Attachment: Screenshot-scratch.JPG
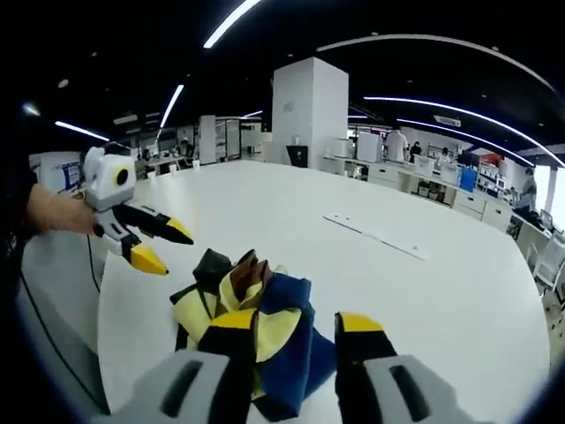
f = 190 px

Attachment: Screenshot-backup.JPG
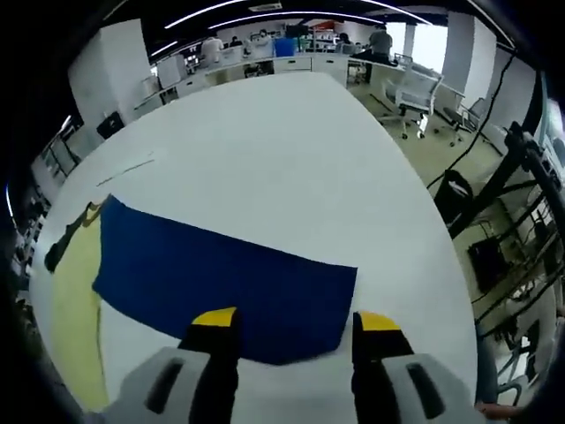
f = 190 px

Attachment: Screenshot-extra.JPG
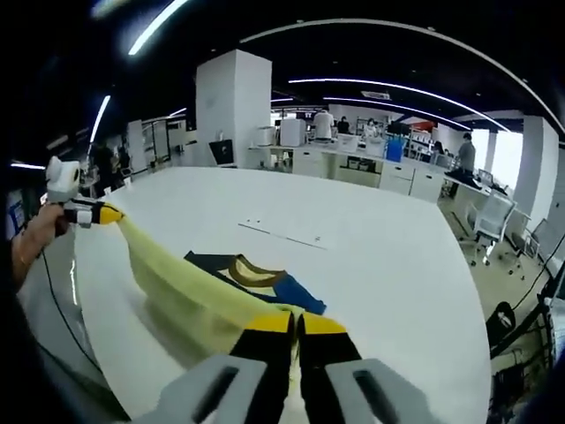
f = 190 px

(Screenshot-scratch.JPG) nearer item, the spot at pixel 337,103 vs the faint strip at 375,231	The faint strip at 375,231.
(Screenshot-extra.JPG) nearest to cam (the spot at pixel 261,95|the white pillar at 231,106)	The white pillar at 231,106.
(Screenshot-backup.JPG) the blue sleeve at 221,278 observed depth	15 cm.
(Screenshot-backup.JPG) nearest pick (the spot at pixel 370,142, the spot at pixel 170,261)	The spot at pixel 170,261.
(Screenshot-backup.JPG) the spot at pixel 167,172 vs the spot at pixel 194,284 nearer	The spot at pixel 194,284.
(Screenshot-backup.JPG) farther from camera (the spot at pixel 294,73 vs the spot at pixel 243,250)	The spot at pixel 294,73.
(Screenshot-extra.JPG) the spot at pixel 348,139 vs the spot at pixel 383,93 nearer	The spot at pixel 348,139.
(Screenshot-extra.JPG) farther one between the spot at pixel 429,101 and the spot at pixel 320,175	The spot at pixel 429,101.
